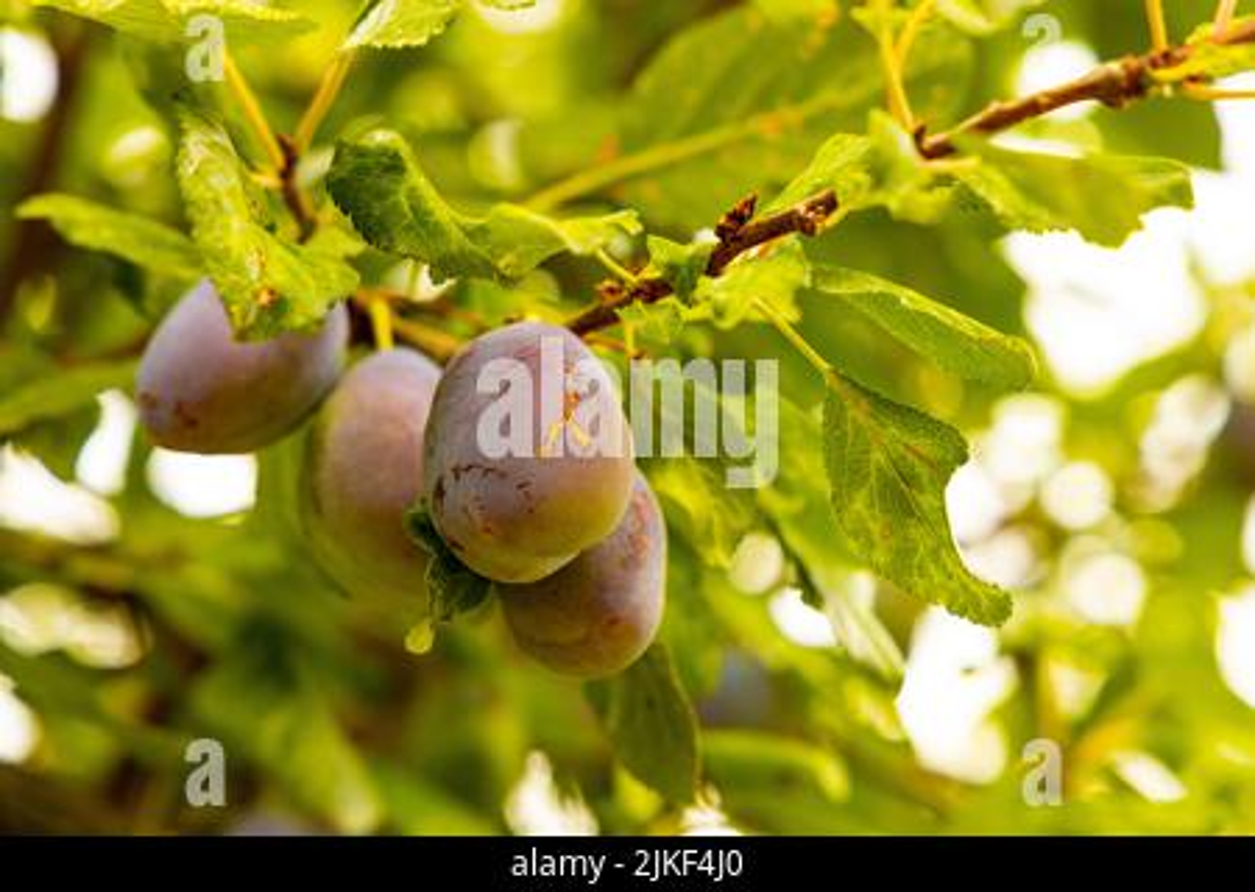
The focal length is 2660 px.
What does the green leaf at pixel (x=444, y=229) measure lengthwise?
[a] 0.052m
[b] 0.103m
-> [a]
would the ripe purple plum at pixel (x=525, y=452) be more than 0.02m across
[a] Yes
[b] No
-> [a]
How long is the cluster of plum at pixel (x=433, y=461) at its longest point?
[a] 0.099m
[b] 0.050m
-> [a]
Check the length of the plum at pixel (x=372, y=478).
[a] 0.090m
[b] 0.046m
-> [b]
